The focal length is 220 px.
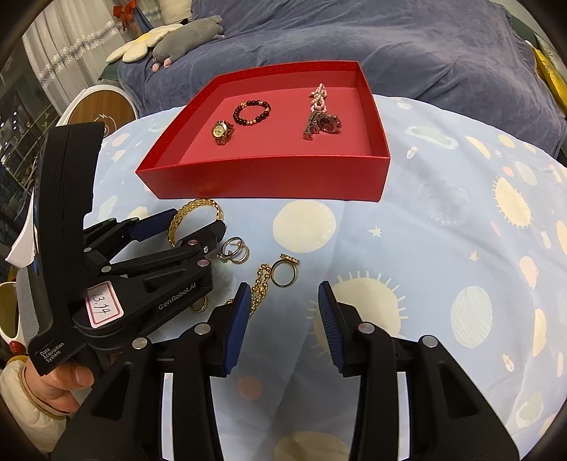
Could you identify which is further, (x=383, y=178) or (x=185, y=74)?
(x=185, y=74)

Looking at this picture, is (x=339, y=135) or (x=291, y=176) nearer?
(x=291, y=176)

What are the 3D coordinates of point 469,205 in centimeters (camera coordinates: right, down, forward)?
(16.9, -2.2, 14.4)

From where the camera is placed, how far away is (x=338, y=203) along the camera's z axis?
0.592 feet

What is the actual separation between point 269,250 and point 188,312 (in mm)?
84

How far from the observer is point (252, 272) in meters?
0.164

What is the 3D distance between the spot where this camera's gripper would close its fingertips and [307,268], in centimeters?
3.4

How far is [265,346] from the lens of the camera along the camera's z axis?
0.133m

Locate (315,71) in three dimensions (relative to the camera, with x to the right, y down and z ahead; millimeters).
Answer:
(49, -248, 274)

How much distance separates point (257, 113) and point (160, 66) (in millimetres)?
1060

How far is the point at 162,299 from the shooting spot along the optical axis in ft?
0.303

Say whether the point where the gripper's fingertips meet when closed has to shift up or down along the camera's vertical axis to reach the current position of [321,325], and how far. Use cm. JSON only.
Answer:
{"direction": "down", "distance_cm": 2.7}

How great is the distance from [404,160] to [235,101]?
28.5 centimetres

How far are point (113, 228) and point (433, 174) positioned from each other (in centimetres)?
29.3

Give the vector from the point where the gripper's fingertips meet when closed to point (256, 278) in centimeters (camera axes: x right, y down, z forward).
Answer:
(-2.2, 0.0, 3.2)

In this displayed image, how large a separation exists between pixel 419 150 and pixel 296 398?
0.247m

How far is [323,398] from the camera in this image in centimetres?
10.8

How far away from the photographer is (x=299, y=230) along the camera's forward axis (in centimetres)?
17.4

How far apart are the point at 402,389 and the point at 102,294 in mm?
183

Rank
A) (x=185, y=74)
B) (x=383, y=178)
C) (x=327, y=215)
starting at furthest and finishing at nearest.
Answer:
(x=185, y=74) > (x=327, y=215) > (x=383, y=178)

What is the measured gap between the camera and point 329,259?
0.158m

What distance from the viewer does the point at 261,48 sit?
1.977 ft

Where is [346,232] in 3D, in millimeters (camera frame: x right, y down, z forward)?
(49, 2, 166)

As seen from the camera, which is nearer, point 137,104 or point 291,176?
point 291,176

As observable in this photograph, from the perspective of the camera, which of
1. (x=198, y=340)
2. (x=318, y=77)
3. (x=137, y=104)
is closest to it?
(x=198, y=340)

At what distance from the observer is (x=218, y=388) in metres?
0.120

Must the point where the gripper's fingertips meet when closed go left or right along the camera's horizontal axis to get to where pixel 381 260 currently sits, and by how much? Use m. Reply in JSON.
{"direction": "right", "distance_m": 0.071}
